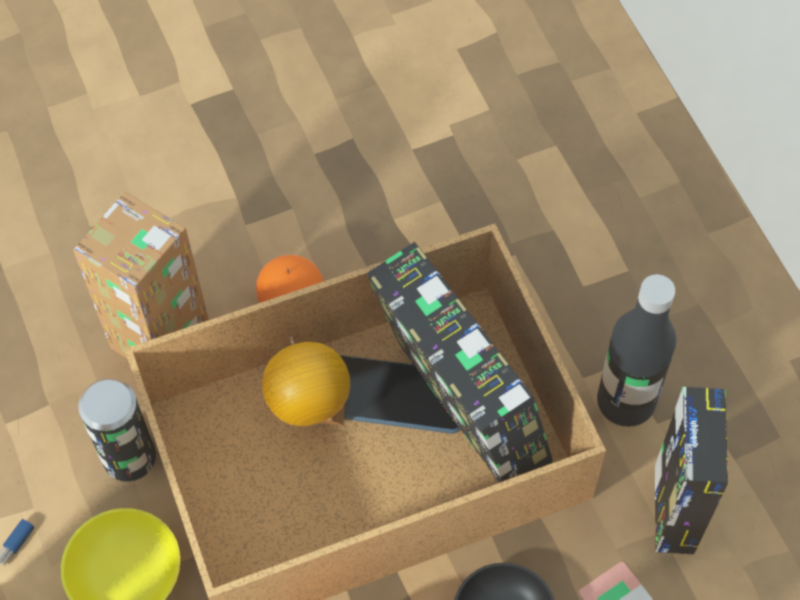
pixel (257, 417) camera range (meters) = 1.56
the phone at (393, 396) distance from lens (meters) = 1.56
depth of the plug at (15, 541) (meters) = 1.49
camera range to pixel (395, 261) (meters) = 1.46
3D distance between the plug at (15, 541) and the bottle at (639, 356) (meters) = 0.62
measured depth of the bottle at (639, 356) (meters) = 1.43
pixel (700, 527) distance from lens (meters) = 1.43
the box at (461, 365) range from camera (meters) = 1.40
